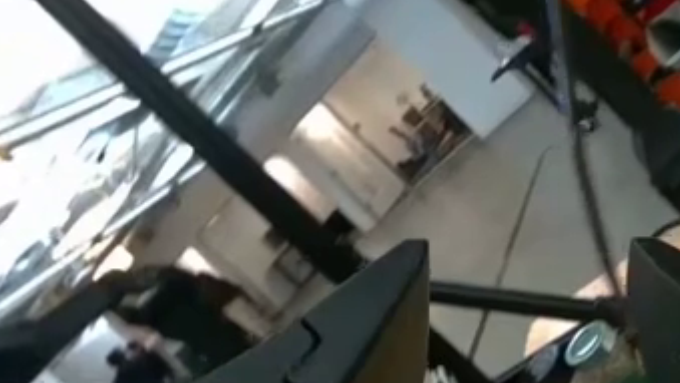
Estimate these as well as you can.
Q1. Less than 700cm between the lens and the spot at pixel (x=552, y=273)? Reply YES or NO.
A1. YES.

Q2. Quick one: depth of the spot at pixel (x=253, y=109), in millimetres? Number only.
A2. 5286

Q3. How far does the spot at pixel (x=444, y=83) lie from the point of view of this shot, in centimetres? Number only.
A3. 513.7

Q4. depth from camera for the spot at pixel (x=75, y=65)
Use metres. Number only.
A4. 4.343

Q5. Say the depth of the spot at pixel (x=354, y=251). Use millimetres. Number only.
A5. 748

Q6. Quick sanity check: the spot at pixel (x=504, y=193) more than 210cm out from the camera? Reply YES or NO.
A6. YES.

